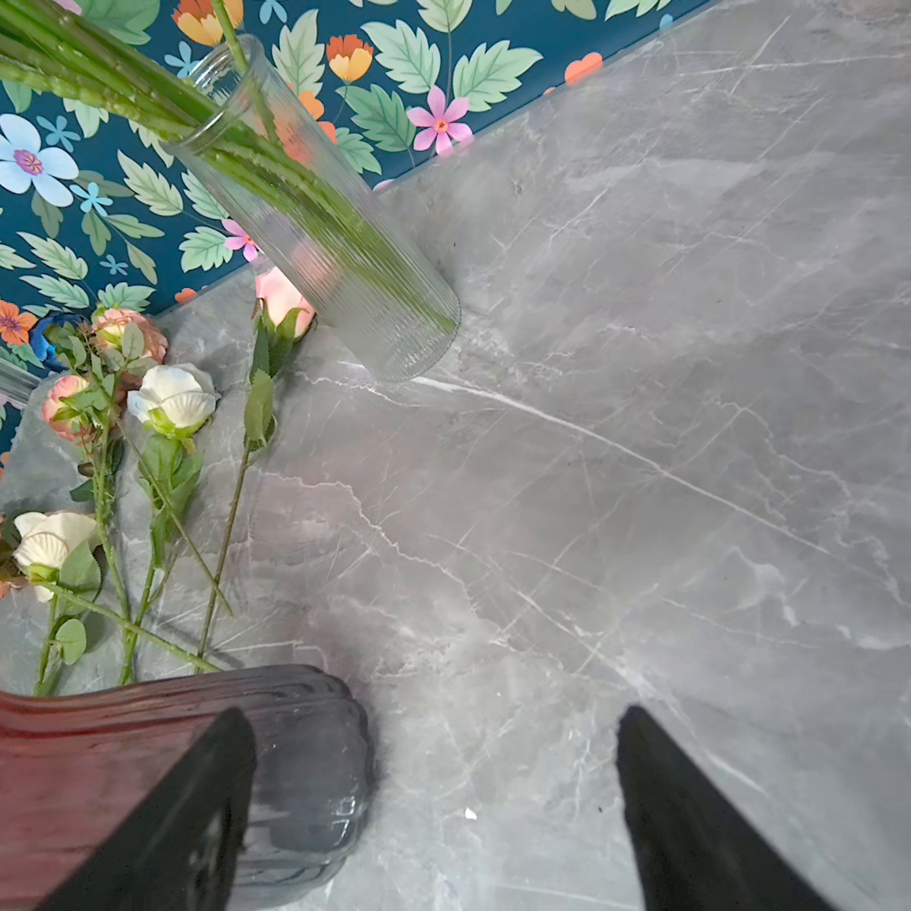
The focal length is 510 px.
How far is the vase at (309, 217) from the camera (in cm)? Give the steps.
True size ≈ 7.2 cm
Edge pixels: (265, 256), (359, 176)
Size in the image = sqrt((359 - 265)^2 + (256 - 176)^2) = 123 px
Depth = focal length * true size / size in the image = 510 * 7.2 / 123 = 29.9 cm
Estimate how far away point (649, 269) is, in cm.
32.1
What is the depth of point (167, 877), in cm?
7.8
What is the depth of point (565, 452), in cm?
30.3
